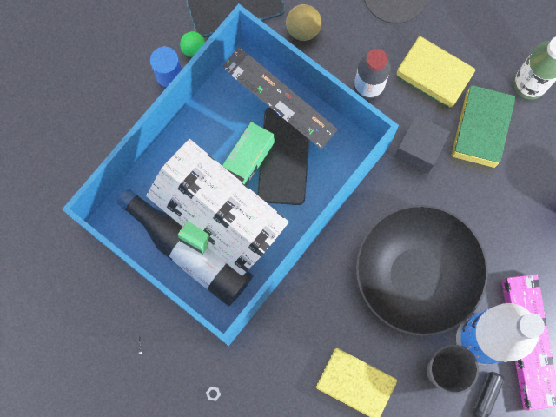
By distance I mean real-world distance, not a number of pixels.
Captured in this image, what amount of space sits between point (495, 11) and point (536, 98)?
0.158 m

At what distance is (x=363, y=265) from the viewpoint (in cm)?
145.9

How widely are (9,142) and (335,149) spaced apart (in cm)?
51.3

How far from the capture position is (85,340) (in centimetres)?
147.6

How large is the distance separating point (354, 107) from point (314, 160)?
11.6 cm

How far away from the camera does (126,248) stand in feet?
4.922

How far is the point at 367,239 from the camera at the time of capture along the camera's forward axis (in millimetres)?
1447

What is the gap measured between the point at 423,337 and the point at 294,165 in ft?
1.079

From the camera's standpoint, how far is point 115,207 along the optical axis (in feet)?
4.961

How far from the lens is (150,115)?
56.14 inches

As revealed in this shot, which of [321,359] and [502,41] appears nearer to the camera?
[321,359]

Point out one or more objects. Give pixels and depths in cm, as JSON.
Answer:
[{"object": "ball", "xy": [303, 23], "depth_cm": 151.5}, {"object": "block", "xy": [422, 144], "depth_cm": 147.4}]

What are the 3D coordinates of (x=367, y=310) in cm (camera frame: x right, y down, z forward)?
(13.7, 15.6, 148.5)

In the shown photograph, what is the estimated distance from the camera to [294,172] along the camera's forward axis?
1.514m

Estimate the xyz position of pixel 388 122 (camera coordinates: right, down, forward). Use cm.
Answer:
(16.1, -12.4, 141.7)

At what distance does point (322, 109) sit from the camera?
1542 millimetres
